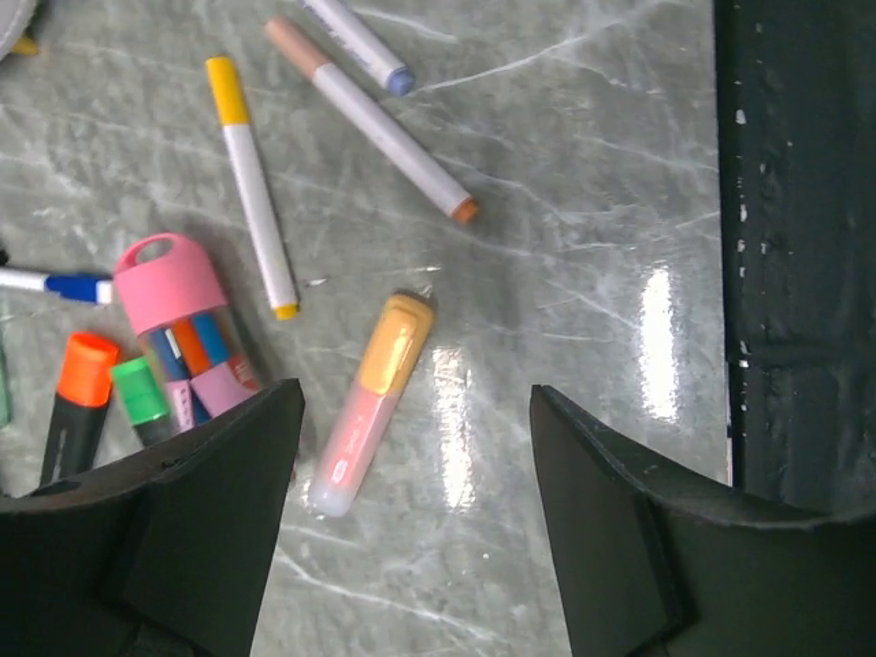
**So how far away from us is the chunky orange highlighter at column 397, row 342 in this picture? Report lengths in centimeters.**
24.3 cm.

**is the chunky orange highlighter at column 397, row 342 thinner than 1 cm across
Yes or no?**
No.

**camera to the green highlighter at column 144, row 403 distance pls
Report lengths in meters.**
0.271 m.

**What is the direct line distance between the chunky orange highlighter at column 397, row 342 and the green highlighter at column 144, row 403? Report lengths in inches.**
5.4 in.

